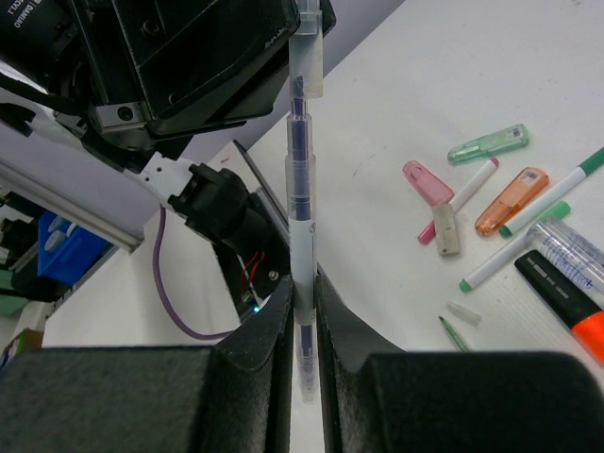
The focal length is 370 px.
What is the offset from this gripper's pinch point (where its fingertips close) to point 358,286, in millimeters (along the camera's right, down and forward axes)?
(58, 45, 281)

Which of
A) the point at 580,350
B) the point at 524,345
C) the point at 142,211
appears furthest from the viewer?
the point at 142,211

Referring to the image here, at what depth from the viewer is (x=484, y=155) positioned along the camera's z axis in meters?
0.417

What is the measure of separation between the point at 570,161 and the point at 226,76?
1.231 feet

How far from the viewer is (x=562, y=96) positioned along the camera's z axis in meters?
0.404

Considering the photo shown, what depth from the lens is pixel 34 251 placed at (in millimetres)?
1257

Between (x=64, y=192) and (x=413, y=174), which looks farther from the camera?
(x=64, y=192)

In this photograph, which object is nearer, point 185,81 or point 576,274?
point 185,81

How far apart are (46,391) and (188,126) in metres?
0.134

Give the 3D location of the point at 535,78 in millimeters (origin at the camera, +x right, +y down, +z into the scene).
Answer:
(268, -182, 434)

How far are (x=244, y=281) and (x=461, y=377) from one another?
515 mm

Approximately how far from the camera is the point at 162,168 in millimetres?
442

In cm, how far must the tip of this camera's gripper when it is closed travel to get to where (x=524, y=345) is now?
25.4

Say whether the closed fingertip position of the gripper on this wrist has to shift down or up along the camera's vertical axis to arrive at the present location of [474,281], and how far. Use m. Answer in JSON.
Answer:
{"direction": "down", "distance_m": 0.029}

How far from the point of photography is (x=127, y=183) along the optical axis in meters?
0.730

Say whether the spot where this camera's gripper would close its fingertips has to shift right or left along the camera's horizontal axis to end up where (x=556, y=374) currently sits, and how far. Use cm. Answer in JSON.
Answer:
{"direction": "right", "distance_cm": 2.4}

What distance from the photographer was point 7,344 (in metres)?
2.231

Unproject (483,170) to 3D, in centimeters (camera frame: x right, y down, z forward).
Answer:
(19.0, -6.7, 40.2)

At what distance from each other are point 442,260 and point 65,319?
79.6cm

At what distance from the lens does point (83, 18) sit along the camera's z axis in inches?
5.87

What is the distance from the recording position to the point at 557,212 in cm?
34.0

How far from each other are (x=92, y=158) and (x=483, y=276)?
672 millimetres

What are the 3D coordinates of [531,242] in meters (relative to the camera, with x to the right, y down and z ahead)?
(0.203, 0.009, 0.337)

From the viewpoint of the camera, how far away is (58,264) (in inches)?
36.47

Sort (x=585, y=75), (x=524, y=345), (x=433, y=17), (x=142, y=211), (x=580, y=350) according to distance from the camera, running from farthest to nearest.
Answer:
(x=142, y=211) > (x=433, y=17) > (x=585, y=75) > (x=524, y=345) > (x=580, y=350)

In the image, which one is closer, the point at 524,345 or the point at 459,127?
the point at 524,345

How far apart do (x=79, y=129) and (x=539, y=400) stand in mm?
311
